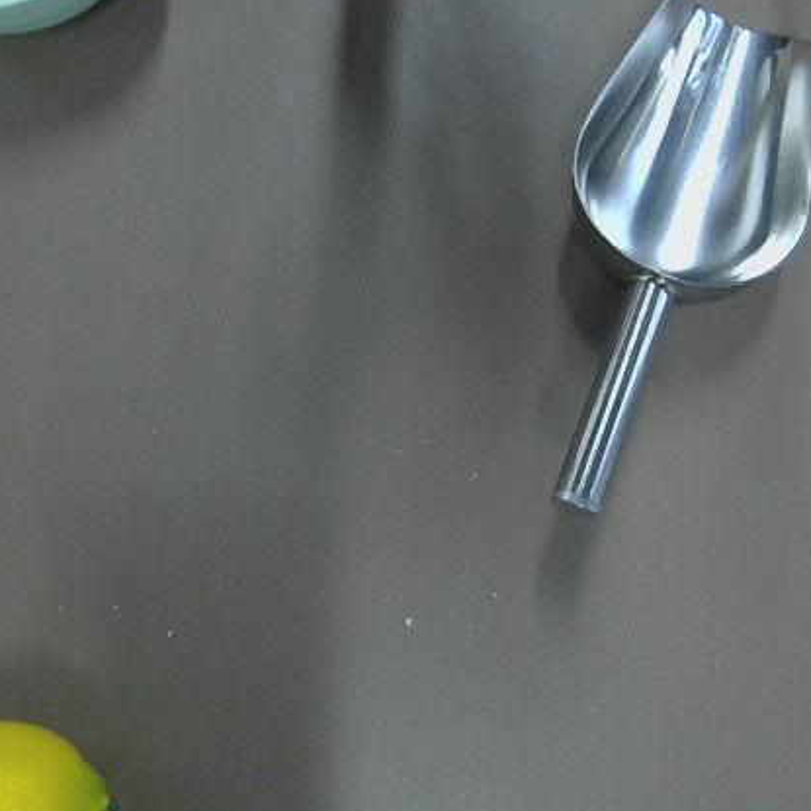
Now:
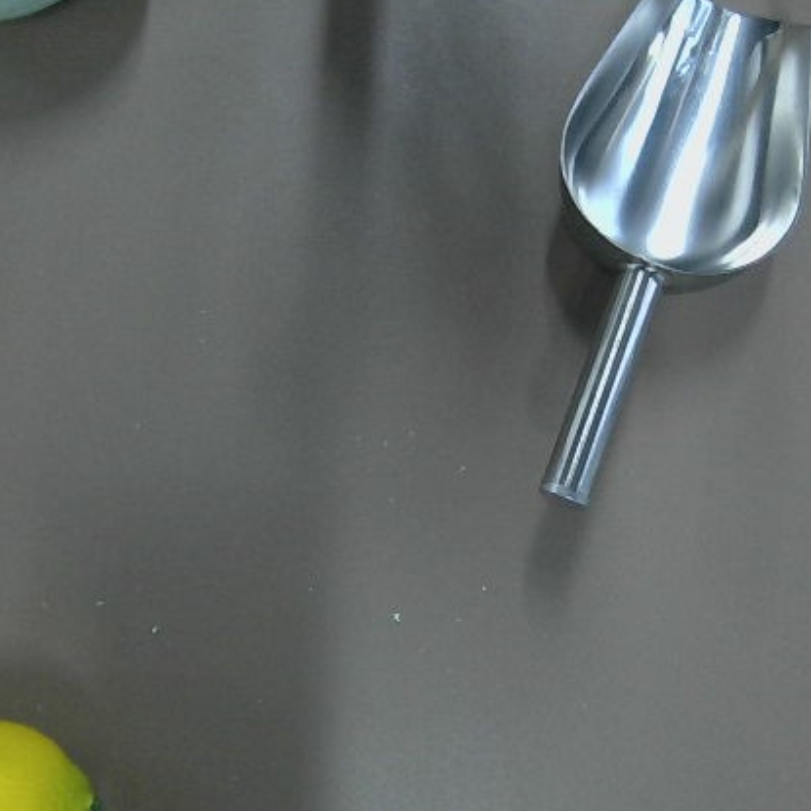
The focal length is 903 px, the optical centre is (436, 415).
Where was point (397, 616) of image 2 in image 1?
[409, 621]
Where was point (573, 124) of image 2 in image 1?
[586, 137]
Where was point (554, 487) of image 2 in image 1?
[566, 495]
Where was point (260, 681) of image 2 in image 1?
[274, 684]
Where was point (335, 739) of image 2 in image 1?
[347, 743]
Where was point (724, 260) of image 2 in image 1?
[734, 272]
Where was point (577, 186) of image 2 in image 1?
[589, 199]
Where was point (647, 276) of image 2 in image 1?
[658, 287]
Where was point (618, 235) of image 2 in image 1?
[629, 247]
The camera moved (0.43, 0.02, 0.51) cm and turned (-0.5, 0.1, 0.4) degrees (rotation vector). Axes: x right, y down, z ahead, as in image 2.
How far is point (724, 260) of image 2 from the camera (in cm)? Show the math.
In image 1: (734, 272)
Lens distortion: small
Without the rotation = (734, 272) rotated by (0.5, -0.1, -0.4) degrees = (732, 262)
Parallax in x = 732 - 724 = 8 px, too small to triangulate
Estimated depth ≈ 34.8 cm
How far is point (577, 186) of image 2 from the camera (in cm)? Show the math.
In image 1: (589, 199)
Lens distortion: small
Without the rotation = (589, 199) rotated by (0.5, -0.1, -0.4) degrees = (586, 190)
Parallax in x = 586 - 577 = 9 px, too small to triangulate
Estimated depth ≈ 34.8 cm
